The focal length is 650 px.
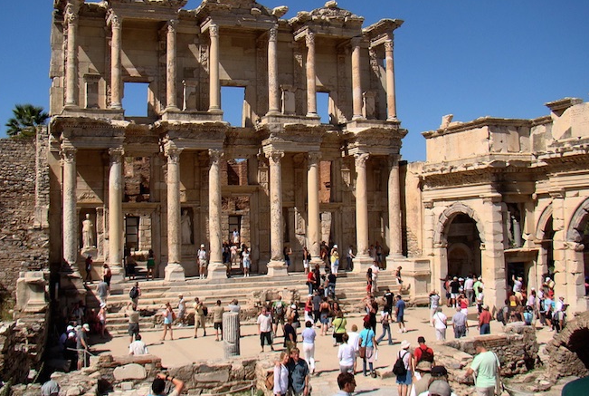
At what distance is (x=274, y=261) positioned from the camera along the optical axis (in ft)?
90.5

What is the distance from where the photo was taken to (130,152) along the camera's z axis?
92.4 ft

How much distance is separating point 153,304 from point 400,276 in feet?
34.5

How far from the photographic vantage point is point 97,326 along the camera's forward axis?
20.8 meters

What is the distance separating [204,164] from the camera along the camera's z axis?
2917 cm

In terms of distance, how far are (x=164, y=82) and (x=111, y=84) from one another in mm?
2887

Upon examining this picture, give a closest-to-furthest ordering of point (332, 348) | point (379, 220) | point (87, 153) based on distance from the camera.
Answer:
point (332, 348) < point (87, 153) < point (379, 220)

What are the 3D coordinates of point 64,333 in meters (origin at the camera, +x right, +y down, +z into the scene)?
(-6.54, 3.84, 18.35)

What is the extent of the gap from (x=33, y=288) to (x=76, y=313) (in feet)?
5.79

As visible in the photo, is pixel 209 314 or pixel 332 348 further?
pixel 209 314

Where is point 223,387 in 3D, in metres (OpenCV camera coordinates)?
(-1.55, 4.09, 14.00)

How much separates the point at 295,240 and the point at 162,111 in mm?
8725

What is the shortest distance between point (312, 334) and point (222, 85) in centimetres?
1781

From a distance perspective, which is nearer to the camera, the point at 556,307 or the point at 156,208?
the point at 556,307

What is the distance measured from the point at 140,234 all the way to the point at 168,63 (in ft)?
45.1

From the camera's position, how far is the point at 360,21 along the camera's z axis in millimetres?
30607

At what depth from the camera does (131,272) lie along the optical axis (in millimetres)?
28404

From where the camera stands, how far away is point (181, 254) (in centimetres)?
2861

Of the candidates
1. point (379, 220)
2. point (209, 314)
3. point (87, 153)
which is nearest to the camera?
point (209, 314)

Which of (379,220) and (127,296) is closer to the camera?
(127,296)

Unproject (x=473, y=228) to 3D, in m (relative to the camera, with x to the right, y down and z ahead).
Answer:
(8.02, 1.38, 29.16)

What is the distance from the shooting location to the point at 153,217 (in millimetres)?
28408

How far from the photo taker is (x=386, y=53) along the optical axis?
3121 cm
